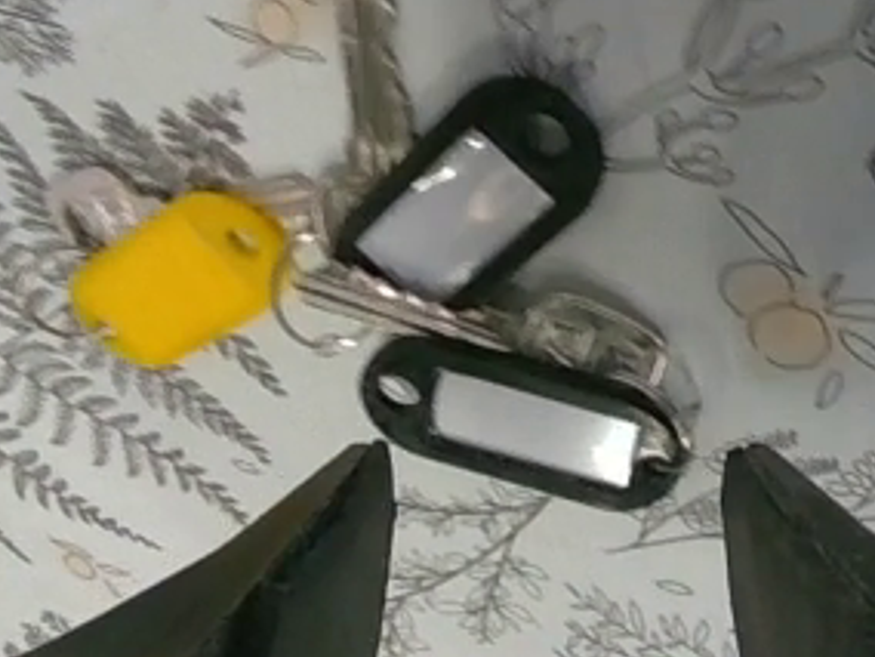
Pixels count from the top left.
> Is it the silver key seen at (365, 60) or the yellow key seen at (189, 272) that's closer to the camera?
silver key
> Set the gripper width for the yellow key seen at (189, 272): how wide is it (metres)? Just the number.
0.023
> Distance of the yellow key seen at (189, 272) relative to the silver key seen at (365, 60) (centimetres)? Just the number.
5.0
